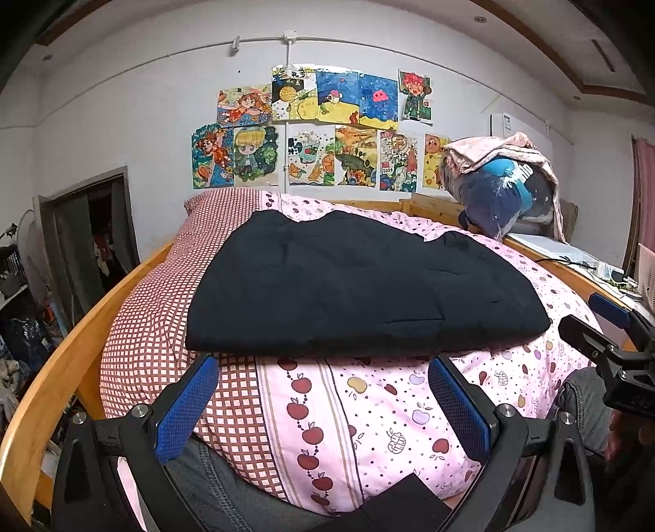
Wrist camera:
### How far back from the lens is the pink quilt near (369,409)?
231 millimetres

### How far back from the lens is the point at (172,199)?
1254 millimetres

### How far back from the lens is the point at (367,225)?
385 millimetres

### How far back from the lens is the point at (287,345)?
234 millimetres

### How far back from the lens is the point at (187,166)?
1191 millimetres

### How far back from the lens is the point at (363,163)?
1364 millimetres

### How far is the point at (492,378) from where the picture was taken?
279 millimetres

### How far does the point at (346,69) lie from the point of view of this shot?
1078 millimetres

